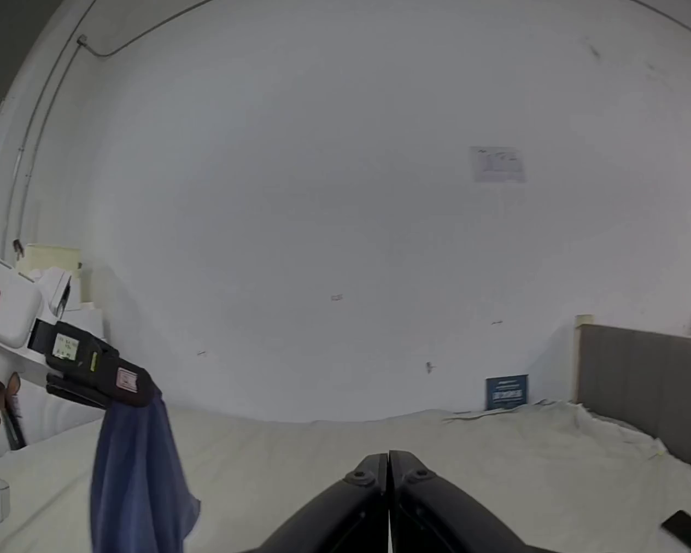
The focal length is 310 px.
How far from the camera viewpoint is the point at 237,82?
1.390 meters

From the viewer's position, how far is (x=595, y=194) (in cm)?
103.0

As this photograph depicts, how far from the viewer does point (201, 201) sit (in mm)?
1359

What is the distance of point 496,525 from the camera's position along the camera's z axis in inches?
1.91

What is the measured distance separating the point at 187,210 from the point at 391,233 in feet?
3.160

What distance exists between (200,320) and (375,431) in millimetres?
895

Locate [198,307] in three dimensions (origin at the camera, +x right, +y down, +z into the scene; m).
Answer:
(-0.666, 0.121, 1.314)

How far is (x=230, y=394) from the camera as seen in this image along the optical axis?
4.092ft

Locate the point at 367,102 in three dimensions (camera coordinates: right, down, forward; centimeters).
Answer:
(7.1, -76.8, 124.6)

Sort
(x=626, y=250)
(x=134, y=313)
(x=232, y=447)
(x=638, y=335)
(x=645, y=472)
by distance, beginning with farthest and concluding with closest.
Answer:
1. (x=134, y=313)
2. (x=626, y=250)
3. (x=232, y=447)
4. (x=638, y=335)
5. (x=645, y=472)

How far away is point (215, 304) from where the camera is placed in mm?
1297

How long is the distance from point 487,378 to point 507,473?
1.813ft

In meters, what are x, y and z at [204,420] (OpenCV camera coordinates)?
(-0.606, 0.564, 1.118)

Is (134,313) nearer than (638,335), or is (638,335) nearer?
(638,335)

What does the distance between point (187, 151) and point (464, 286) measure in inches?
57.76

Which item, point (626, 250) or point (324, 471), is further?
point (626, 250)

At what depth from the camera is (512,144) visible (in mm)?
1119

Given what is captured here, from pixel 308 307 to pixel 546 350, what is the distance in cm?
97.0

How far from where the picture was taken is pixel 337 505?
0.214ft

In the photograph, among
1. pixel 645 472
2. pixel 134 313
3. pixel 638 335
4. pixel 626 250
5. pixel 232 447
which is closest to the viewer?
pixel 645 472

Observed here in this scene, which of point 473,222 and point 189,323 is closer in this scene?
point 473,222

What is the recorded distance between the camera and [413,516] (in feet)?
0.212

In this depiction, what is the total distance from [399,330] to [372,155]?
2.329ft
